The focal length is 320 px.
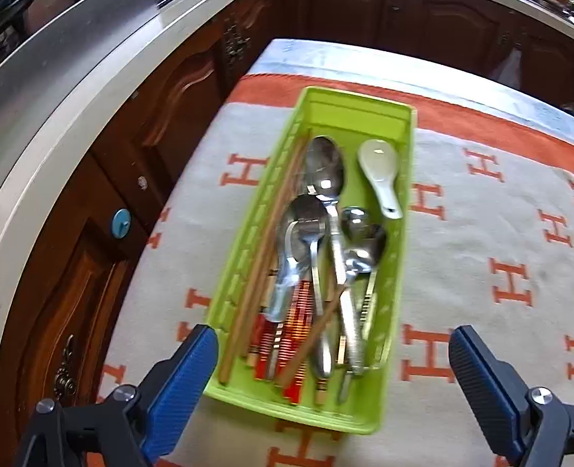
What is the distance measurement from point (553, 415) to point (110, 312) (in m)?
0.452

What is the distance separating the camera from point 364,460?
0.176 m

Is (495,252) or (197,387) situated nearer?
(197,387)

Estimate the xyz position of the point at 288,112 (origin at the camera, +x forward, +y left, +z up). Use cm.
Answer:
(36.2, 0.1, 14.6)

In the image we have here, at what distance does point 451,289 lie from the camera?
0.240 m

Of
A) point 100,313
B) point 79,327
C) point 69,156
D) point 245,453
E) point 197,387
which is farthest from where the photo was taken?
point 100,313

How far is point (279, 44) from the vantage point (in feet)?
1.563

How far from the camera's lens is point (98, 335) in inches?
13.71

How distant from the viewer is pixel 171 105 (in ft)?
1.459

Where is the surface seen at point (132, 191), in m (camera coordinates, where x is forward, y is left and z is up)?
(0.393, 0.214, 0.058)

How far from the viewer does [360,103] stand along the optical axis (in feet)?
1.020

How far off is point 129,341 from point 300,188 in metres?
0.201

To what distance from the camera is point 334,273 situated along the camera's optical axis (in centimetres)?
24.4

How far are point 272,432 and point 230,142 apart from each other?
28.7cm

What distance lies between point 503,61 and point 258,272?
1.057 m

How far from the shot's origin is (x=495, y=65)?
764mm

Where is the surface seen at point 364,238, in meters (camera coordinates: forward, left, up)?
(0.254, -0.063, -0.004)

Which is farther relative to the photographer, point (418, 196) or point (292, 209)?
point (418, 196)

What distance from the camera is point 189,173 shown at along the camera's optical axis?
31.7 centimetres

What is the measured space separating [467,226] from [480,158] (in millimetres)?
110

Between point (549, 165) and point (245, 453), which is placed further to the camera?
point (549, 165)

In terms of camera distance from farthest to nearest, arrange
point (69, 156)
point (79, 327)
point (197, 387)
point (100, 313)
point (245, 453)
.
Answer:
point (100, 313), point (79, 327), point (69, 156), point (245, 453), point (197, 387)

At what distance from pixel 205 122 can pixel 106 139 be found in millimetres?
274
